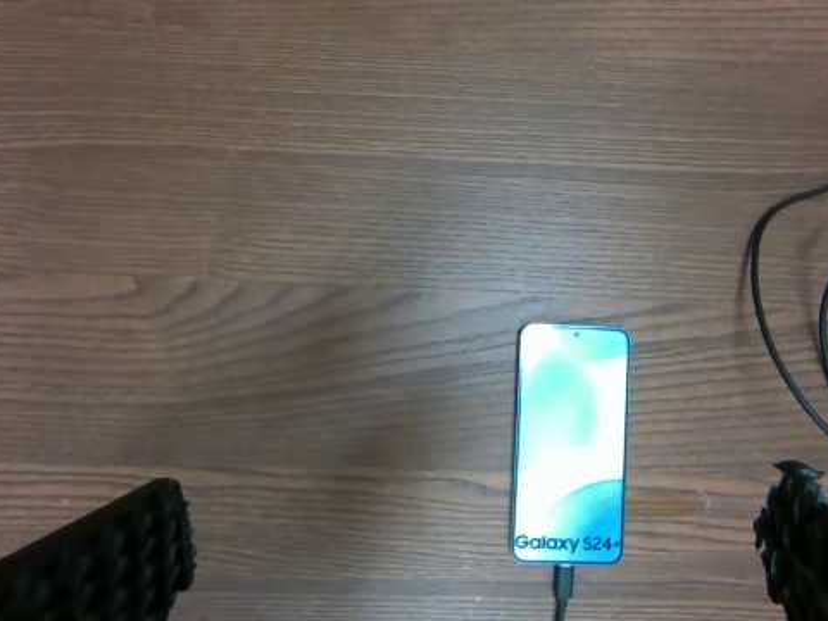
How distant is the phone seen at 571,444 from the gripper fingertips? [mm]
292 mm
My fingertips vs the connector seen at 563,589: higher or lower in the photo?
higher
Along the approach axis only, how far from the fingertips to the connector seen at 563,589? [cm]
18.3 cm
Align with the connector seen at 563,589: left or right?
right
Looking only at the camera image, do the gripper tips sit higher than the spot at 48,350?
no
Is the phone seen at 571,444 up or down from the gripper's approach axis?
down
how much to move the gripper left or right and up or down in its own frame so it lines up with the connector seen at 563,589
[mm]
69 mm right; 258 mm down
